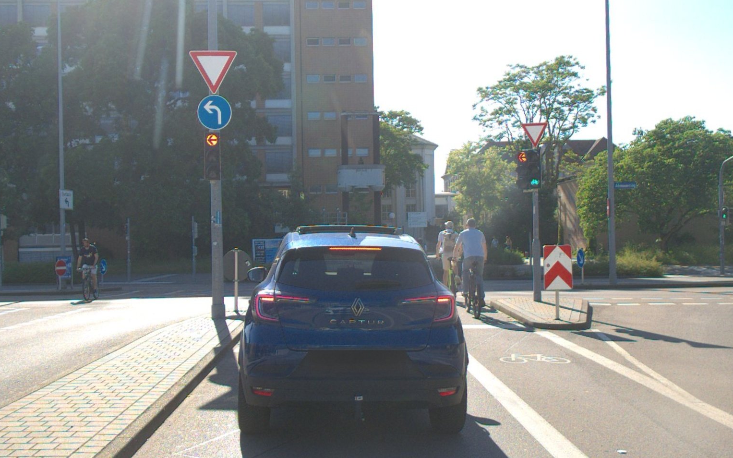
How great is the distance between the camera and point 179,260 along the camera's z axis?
55.9 m

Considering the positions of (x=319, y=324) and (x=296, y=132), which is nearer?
(x=319, y=324)

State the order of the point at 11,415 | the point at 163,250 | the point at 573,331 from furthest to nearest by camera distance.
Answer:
the point at 163,250 → the point at 573,331 → the point at 11,415

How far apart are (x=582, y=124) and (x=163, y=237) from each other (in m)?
37.5

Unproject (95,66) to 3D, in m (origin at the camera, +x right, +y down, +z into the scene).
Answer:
(-18.01, -10.33, 51.32)

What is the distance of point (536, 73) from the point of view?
2776 inches

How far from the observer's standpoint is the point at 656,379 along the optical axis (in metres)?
8.52

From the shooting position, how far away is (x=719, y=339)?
11761 mm

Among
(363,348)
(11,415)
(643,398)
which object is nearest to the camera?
(363,348)

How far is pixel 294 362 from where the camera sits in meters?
5.56

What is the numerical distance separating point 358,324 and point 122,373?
3671 millimetres

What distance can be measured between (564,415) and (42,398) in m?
4.61

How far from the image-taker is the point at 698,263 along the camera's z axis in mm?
44379

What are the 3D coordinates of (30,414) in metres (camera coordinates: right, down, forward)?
(-2.71, 1.42, 6.19)

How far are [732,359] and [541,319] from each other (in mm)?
4144

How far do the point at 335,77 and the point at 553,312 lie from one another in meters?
68.1

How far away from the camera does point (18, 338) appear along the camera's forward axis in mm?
12589

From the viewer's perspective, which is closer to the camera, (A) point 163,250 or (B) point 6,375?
(B) point 6,375

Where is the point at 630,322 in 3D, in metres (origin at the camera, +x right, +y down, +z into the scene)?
(4.67, 1.58, 13.79)

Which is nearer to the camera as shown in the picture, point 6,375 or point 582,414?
point 582,414

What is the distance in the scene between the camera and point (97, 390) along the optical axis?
7.11 m

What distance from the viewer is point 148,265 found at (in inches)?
2079

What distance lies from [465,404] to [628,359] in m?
4.86
